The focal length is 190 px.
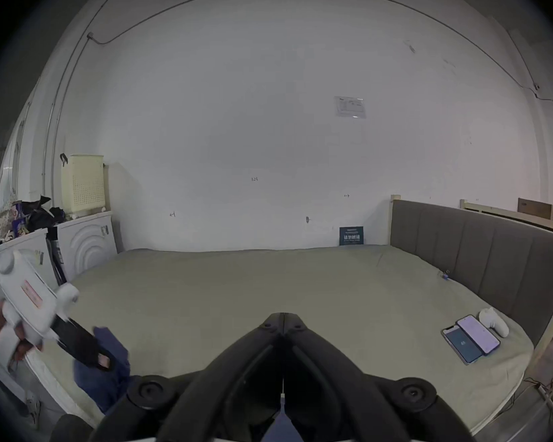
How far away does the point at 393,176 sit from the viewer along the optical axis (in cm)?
115.9

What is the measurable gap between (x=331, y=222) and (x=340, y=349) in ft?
3.07

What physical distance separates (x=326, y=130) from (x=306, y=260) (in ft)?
2.80

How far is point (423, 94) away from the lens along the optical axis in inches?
40.35

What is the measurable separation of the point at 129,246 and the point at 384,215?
2078 millimetres

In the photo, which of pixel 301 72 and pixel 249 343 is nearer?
pixel 249 343

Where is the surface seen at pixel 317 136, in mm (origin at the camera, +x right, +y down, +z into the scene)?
(266, -559, 1162)

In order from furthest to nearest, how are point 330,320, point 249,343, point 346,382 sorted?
point 330,320
point 249,343
point 346,382

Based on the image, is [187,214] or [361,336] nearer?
[361,336]

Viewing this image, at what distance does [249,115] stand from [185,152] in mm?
517

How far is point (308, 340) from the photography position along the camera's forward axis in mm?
73

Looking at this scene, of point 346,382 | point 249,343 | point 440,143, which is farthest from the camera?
point 440,143

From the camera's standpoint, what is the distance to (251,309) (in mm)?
573

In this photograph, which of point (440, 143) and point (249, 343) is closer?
point (249, 343)

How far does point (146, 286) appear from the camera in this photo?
2.341 feet

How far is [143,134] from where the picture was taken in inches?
47.36

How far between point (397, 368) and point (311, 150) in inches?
47.14

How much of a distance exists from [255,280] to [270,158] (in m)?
0.78

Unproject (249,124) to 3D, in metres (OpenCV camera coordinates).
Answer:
(-0.182, -0.648, 1.170)

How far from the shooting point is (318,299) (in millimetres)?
605

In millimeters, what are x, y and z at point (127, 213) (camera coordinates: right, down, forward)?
(-1276, -80, 1304)

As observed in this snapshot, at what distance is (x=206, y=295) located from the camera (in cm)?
66.3

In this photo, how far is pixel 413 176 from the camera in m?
1.15
